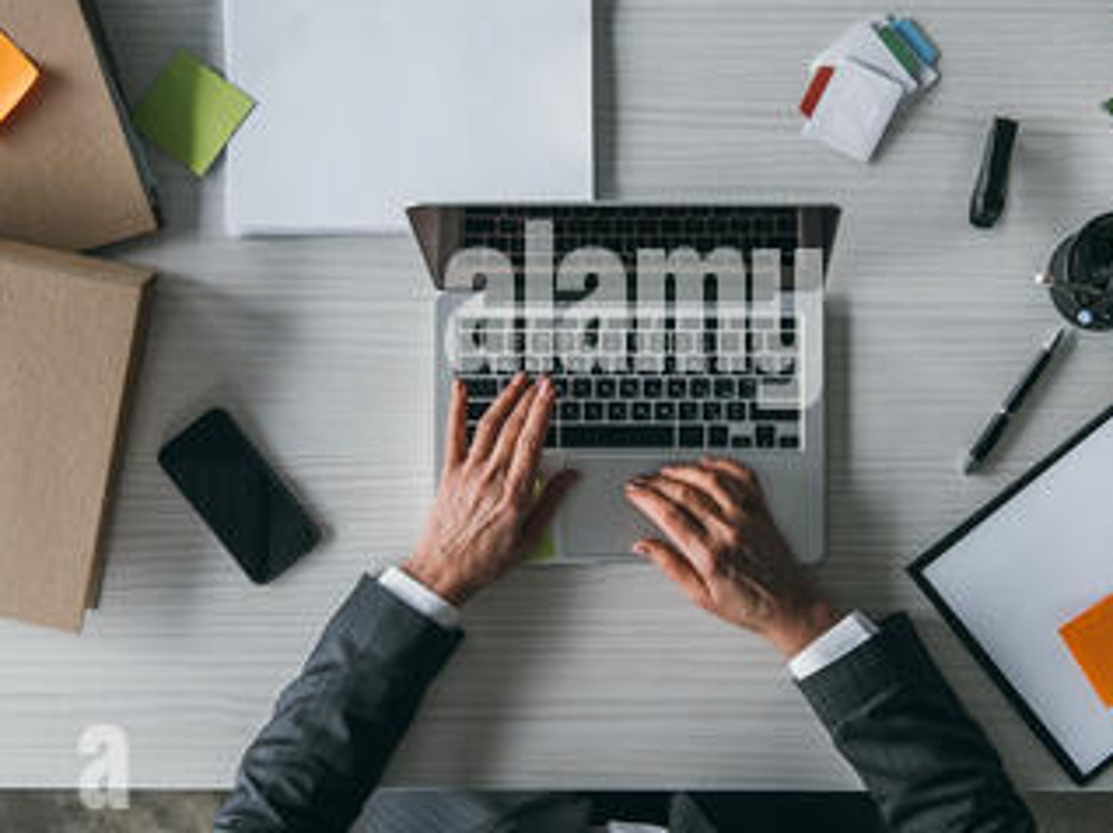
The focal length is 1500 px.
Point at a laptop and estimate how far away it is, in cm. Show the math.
Location: (642, 344)
Endpoints: (428, 271), (824, 411)
Size in pixels = sqrt((824 - 428)^2 + (411 - 271)^2) = 420 px
Actual size ≈ 33.4 cm
Depth = focal length * actual size / size in pixels = 1500 * 33.4 / 420 = 119.3 cm
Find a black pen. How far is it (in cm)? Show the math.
Location: (1013, 400)
Endpoints: (964, 470), (1065, 327)
Size in pixels = sqrt((1065 - 964)^2 + (470 - 327)^2) = 175 px
Actual size ≈ 14.0 cm
Depth = focal length * actual size / size in pixels = 1500 * 14.0 / 175 = 120.0 cm
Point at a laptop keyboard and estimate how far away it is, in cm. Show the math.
Location: (645, 376)
Endpoints: (453, 358), (799, 393)
Size in pixels = sqrt((799 - 453)^2 + (393 - 358)^2) = 348 px
Actual size ≈ 27.8 cm
Depth = focal length * actual size / size in pixels = 1500 * 27.8 / 348 = 119.8 cm
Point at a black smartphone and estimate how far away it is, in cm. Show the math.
Location: (239, 495)
Endpoints: (187, 428), (292, 561)
Size in pixels = sqrt((292 - 187)^2 + (561 - 428)^2) = 169 px
Actual size ≈ 13.6 cm
Depth = focal length * actual size / size in pixels = 1500 * 13.6 / 169 = 120.7 cm
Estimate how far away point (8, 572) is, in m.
1.15
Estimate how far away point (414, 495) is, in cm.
122.2
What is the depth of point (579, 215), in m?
1.18
